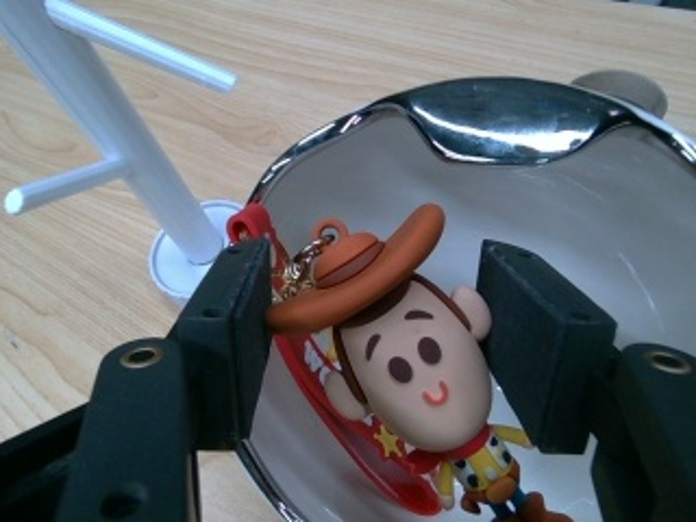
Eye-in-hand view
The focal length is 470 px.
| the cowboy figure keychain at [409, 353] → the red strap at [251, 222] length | 4.4 centimetres. |
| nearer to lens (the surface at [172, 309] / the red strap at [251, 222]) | The red strap at [251, 222]. |
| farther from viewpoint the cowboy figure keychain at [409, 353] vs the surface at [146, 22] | The surface at [146, 22]. |
